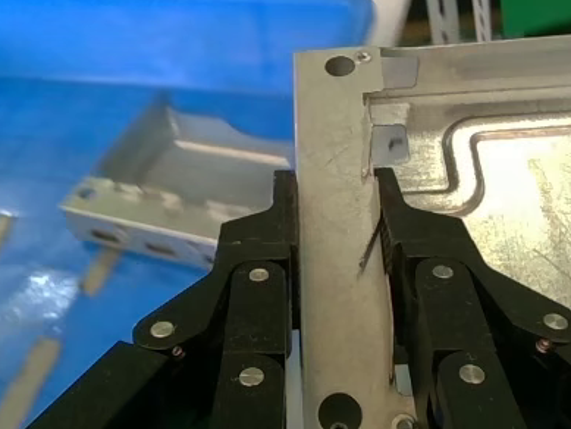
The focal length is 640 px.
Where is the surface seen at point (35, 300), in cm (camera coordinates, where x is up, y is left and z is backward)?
(-4.0, 11.8, -30.6)

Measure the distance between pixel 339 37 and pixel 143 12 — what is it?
12.7cm

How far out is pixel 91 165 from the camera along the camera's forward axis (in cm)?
37.0

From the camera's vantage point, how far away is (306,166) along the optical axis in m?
0.162

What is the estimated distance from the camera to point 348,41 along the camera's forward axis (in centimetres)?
35.1

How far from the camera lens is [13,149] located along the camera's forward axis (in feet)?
1.280

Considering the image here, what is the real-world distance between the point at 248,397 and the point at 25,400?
0.208m

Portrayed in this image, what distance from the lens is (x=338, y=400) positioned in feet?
0.432

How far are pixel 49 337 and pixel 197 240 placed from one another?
0.259 feet

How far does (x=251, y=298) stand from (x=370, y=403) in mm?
36

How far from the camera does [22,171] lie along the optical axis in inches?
14.74

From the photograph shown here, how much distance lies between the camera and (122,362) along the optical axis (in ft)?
0.333

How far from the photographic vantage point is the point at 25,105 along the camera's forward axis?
0.421 m

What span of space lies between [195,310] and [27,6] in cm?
36.5

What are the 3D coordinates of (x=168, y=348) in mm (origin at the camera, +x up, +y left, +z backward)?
(-22, 19, -105)

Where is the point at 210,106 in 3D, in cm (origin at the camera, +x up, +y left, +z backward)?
(6.8, 4.7, -39.8)

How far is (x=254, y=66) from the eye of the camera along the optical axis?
397 millimetres
